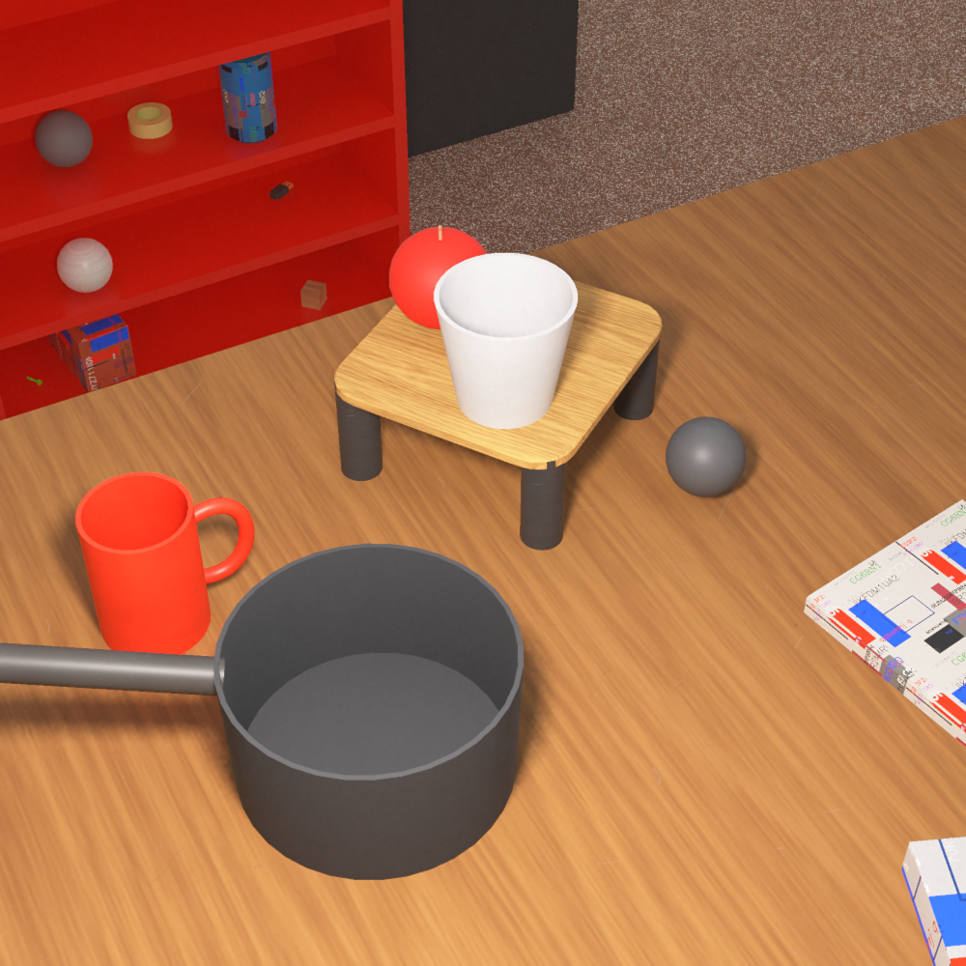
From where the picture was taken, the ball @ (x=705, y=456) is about 113 cm away.
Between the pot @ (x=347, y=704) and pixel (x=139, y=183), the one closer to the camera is the pot @ (x=347, y=704).
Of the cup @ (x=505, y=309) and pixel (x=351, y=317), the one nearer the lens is the cup @ (x=505, y=309).
